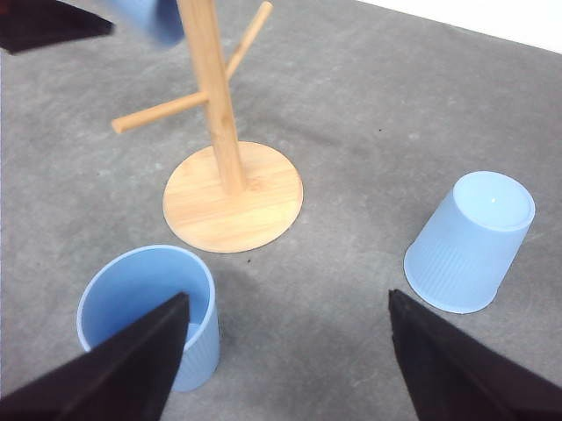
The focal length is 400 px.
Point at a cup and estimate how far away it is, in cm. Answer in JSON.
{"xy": [457, 262], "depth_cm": 31.1}
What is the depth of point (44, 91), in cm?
56.3
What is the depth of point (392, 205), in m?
0.43
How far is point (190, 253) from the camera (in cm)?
26.9
